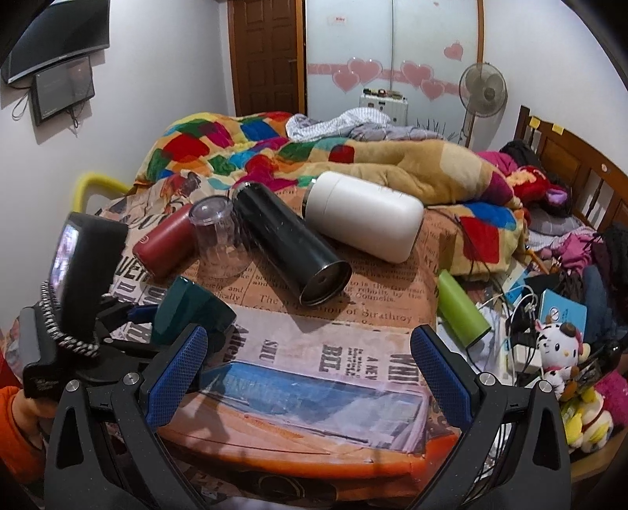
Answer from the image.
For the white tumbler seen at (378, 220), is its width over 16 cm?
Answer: No
